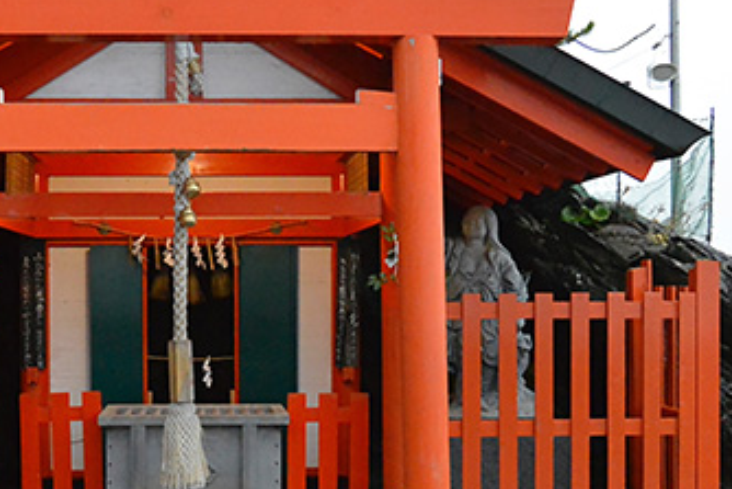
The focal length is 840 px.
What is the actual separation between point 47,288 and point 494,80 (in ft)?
14.7

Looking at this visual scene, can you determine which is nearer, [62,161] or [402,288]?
[402,288]

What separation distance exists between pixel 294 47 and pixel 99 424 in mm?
2753

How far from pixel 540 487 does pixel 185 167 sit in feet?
9.56

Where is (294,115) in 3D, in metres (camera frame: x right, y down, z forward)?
(-0.34, -0.61, 3.94)

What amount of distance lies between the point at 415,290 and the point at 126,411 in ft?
9.12

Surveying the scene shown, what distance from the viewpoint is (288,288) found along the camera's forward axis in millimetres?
7587

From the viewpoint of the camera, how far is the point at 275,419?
18.4 feet

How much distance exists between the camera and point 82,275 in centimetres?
732

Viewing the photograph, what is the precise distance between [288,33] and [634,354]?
10.2ft

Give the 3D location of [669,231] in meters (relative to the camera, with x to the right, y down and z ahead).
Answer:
(2.94, -0.13, 8.57)

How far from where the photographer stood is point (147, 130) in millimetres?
3841

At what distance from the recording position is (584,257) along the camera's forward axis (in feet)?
28.2

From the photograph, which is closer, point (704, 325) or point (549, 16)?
point (549, 16)

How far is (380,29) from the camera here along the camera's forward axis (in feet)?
13.2

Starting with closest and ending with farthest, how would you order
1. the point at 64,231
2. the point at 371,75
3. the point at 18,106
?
the point at 18,106 < the point at 371,75 < the point at 64,231

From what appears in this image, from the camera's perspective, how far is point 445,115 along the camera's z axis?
18.5 feet

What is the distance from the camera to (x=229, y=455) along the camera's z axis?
5608mm

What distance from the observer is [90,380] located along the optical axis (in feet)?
24.0

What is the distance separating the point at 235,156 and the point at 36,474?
3.06 metres

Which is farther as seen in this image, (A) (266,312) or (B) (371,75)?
(A) (266,312)

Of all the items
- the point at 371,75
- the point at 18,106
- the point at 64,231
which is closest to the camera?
the point at 18,106

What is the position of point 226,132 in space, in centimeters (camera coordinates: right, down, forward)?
(-65, -52, 388)
